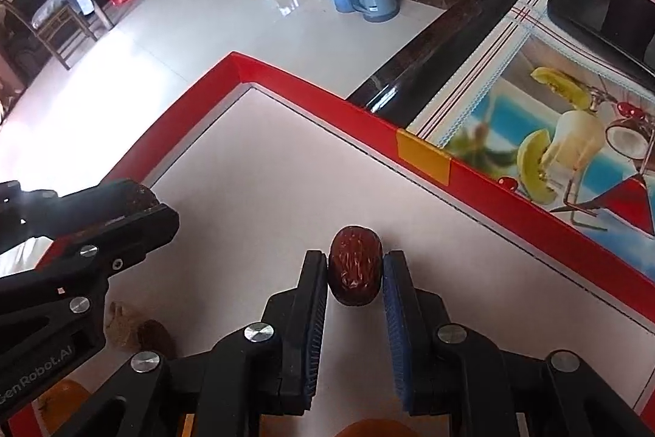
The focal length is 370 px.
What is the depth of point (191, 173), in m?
0.20
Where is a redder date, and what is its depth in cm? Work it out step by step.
Location: (354, 272)
Edge pixels: (354, 306), (356, 226)
Size in pixels = sqrt((356 - 354)^2 + (306 - 226)^2) = 80 px
True size ≈ 2.6 cm
Distance from the camera = focal length * true size / size in pixels = 370 * 2.6 / 80 = 12.0 cm
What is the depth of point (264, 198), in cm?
17.3
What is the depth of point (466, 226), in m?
0.14
